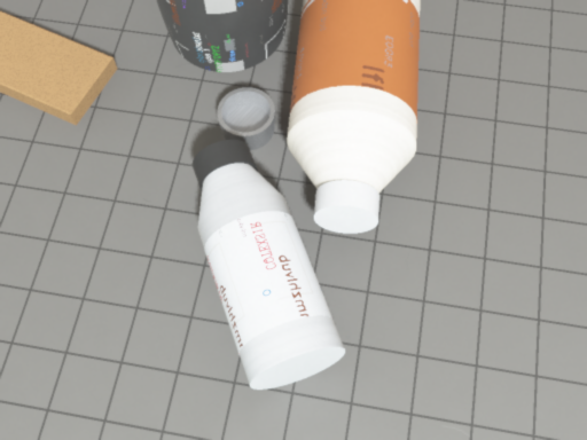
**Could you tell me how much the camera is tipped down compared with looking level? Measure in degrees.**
65

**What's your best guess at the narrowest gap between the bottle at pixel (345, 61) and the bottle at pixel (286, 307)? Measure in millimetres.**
9

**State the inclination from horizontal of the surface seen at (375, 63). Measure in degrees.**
15

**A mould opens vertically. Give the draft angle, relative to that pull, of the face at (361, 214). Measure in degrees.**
1

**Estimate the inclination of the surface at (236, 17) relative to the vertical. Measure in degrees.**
1

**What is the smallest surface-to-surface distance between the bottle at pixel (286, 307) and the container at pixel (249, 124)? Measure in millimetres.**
11

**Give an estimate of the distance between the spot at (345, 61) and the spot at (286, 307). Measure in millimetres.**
119

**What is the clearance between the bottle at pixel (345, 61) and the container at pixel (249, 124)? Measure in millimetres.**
12

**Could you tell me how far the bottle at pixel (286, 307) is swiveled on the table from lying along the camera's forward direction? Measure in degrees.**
17

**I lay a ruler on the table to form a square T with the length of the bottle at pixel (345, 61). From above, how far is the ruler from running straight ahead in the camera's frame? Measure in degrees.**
85

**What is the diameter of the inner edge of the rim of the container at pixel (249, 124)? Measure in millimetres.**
26

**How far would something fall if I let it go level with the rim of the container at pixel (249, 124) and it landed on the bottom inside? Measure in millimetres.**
12

